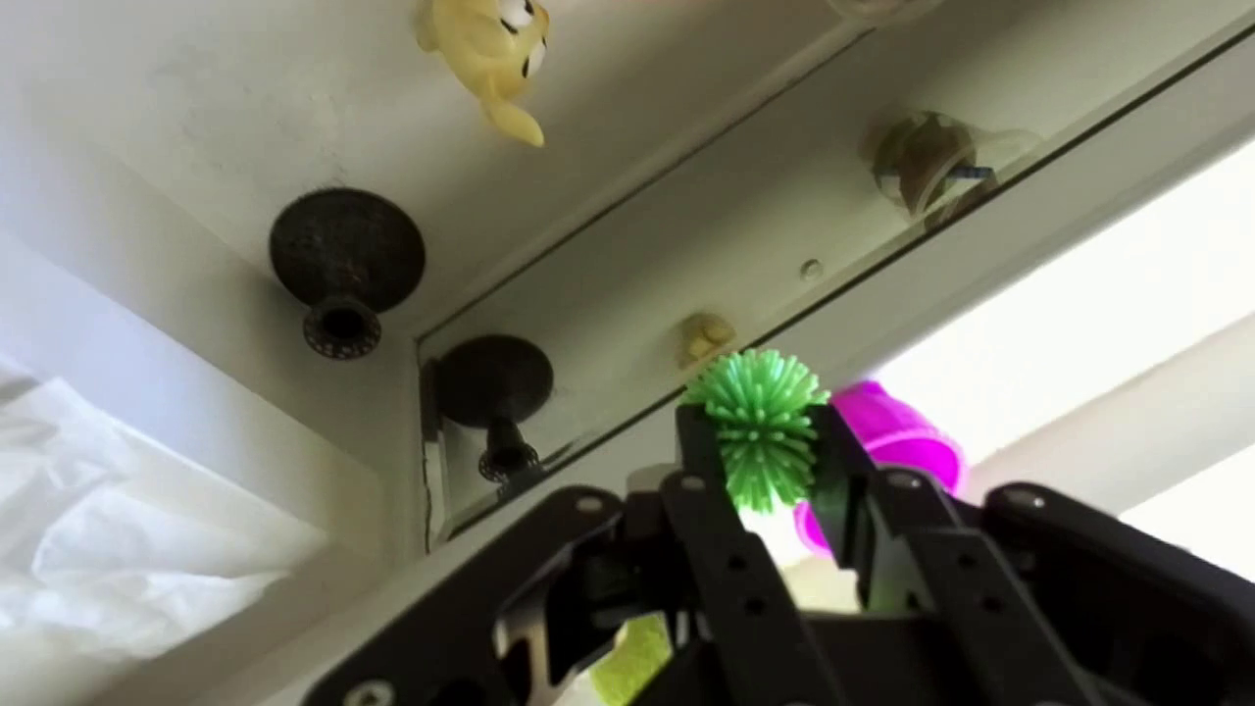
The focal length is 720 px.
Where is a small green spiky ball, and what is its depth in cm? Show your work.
Pixel: (756, 390)
Edges: (734, 353), (806, 496)
Size in pixels = sqrt((806 - 734)**2 + (496 - 353)**2) = 160 px
True size ~ 3.7 cm
Depth = focal length * true size / size in pixels = 720 * 3.7 / 160 = 16.6 cm
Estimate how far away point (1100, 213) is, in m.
0.239
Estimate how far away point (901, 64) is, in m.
0.501
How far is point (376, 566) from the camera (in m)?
0.364
